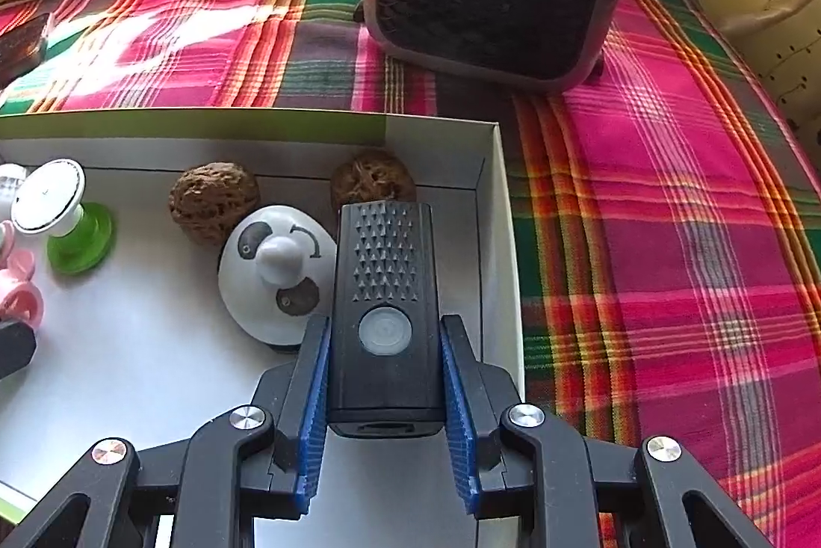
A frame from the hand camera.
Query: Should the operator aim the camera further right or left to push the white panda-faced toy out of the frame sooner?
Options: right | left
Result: right
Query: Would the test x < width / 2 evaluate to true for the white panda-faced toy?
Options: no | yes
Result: yes
